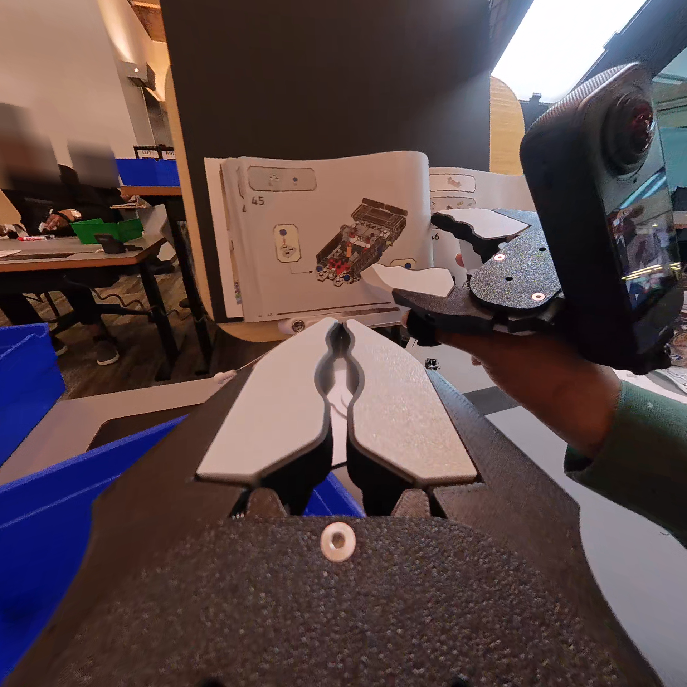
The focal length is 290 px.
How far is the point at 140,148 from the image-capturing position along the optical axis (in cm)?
208.0

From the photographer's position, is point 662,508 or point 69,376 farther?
point 69,376

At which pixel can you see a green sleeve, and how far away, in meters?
(632, 464), 0.148 meters

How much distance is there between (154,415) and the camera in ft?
1.249

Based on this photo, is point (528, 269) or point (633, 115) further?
point (528, 269)

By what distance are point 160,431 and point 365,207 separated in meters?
0.243

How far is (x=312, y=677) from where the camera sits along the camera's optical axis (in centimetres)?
3.6

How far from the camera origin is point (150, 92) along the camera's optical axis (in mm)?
4005

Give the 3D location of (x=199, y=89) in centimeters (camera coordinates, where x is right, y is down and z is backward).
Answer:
(-10.7, -18.8, -21.4)

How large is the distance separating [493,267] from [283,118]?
0.200 m

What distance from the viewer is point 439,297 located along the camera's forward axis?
0.606 feet

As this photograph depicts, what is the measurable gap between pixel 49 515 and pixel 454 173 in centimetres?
42.2

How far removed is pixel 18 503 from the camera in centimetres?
18.2

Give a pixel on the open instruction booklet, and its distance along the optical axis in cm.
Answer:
[316,230], 23.8 cm

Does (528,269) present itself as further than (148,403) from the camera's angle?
No

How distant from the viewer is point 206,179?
0.737 ft

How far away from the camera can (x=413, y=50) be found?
0.255 m

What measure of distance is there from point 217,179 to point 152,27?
716.5 centimetres

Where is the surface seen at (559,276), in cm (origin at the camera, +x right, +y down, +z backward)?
(10.0, -3.1, -13.3)
